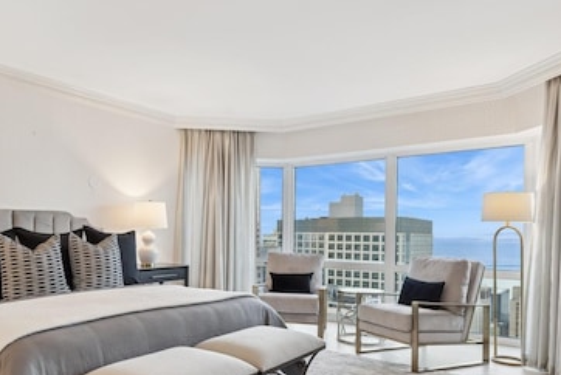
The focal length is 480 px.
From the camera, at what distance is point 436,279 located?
15.1 feet

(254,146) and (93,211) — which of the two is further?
(254,146)

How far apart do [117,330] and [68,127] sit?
9.81ft

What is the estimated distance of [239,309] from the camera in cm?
320

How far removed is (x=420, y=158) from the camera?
5.98m

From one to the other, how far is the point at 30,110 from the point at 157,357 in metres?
3.18

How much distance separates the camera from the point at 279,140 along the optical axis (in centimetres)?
637

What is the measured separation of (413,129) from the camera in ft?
18.4

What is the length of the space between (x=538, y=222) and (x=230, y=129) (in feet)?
11.3

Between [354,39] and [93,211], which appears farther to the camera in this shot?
[93,211]

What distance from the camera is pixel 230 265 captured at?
587 cm

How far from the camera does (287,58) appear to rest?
414cm

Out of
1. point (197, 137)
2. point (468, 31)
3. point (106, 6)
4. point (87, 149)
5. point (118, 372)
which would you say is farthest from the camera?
point (197, 137)

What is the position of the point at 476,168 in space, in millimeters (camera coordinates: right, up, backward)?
(2090, 174, -5636)

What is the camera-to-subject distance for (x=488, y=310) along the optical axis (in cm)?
454

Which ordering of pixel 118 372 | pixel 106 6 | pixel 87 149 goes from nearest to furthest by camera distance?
1. pixel 118 372
2. pixel 106 6
3. pixel 87 149

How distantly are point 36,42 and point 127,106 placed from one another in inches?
67.2

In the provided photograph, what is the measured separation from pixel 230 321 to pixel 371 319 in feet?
6.11

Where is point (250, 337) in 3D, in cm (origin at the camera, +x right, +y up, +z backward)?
(-18, -85, -263)

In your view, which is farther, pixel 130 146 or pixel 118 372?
pixel 130 146

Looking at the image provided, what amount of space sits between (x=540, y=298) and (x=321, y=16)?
3.01 metres

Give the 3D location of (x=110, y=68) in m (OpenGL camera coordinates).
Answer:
(-1.52, 1.05, -4.20)

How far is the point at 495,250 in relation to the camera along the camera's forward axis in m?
4.99
